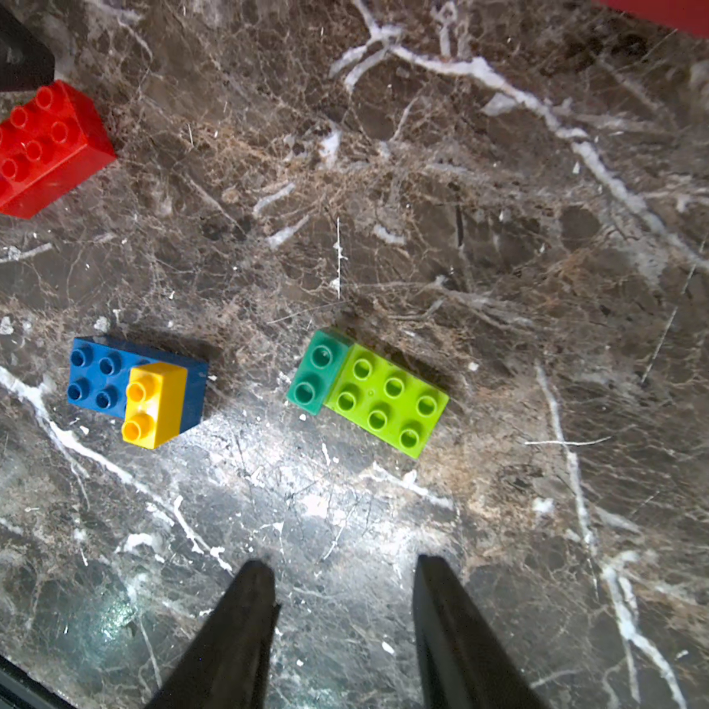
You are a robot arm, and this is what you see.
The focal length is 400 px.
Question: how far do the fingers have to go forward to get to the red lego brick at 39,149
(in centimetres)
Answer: About 14.2 cm along the axis.

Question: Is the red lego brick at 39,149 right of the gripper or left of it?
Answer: I'd say left.

